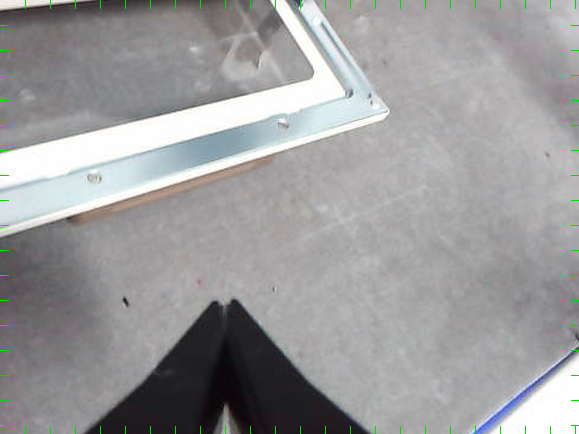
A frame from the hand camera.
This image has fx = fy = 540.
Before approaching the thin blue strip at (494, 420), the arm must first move 16.4 cm to the right and 18.4 cm down.
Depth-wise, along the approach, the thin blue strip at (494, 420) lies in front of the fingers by 16.0 cm.
